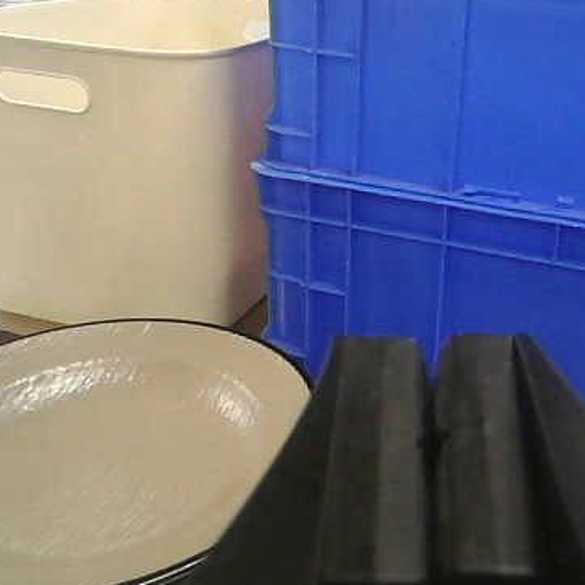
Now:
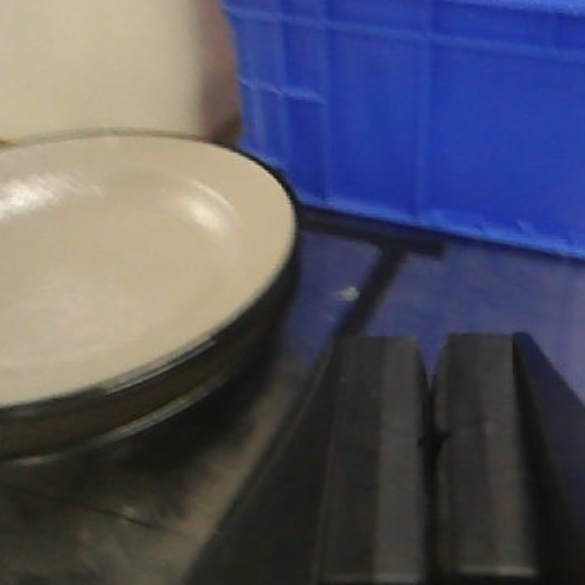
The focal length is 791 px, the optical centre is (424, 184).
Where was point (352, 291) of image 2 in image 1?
hidden
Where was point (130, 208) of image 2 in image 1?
[158, 395]
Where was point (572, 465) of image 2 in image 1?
on the gripper
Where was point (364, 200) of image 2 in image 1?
hidden
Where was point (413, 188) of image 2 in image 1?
hidden
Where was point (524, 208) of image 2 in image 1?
hidden
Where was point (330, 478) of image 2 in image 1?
on the gripper
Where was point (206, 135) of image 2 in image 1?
[231, 319]
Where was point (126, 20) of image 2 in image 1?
[170, 213]
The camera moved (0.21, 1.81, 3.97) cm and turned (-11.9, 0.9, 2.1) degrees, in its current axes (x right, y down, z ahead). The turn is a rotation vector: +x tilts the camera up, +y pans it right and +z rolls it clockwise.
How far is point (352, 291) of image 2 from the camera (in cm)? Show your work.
Match in image 1: hidden, so can't triangulate
Depth ≈ 45.9 cm
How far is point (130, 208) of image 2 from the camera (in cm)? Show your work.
Match in image 1: (158, 395)
Lens distortion: small
Without the rotation = (158, 395) rotated by (11.9, -0.9, -2.1) degrees = (158, 236)
Parallax in x = 158 - 130 = 28 px
Pixels from centre = 158 - 424 = -266 px
Depth = (focal length · move right - pixels from centre · move ahead) / parallax = (791 · 0.21 - (-266) · 3.97) / 28 = (166.11 - (-1056.02)) / 28 = 1222.13 / 28 = 43.6 cm
